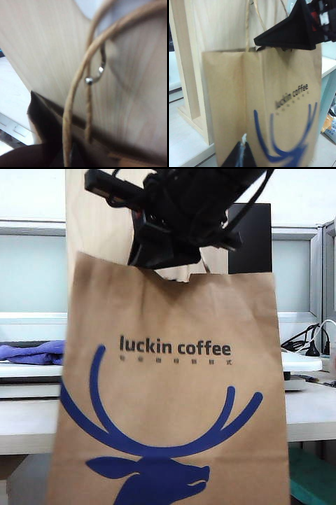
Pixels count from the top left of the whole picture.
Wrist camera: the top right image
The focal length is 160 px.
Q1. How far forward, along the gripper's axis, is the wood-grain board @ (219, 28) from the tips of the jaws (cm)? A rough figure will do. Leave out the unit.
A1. 16

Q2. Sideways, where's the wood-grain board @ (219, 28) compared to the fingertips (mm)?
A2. 45 left

